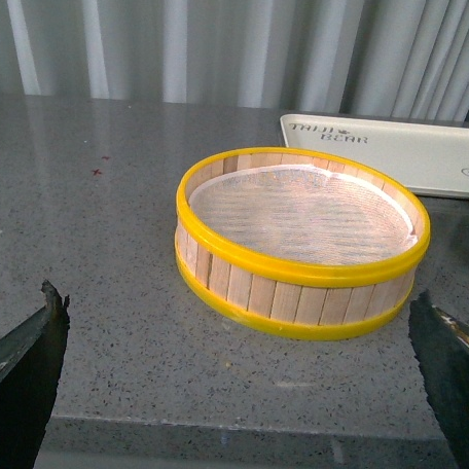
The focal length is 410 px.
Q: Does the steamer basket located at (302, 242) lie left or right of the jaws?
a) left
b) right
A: b
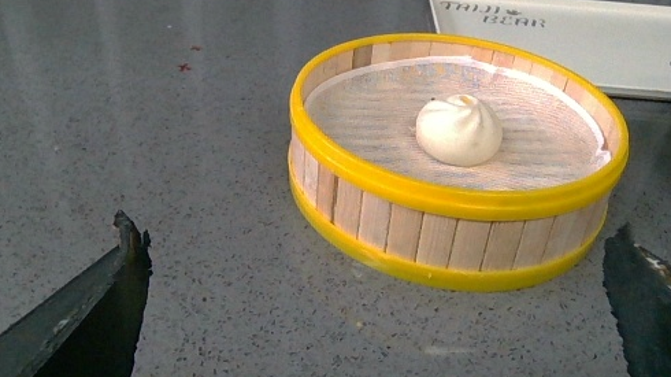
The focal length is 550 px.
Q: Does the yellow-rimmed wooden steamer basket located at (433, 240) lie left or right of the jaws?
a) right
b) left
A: a
